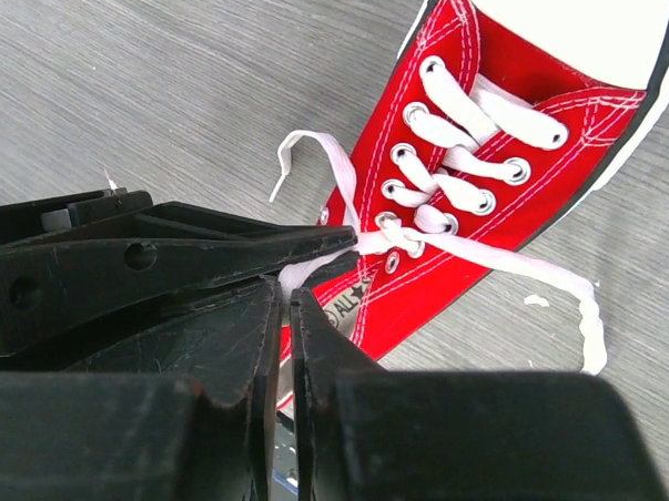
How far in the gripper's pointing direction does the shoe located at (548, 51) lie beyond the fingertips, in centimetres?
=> Looks like 5.7 centimetres.
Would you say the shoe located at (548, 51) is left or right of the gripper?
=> Right.
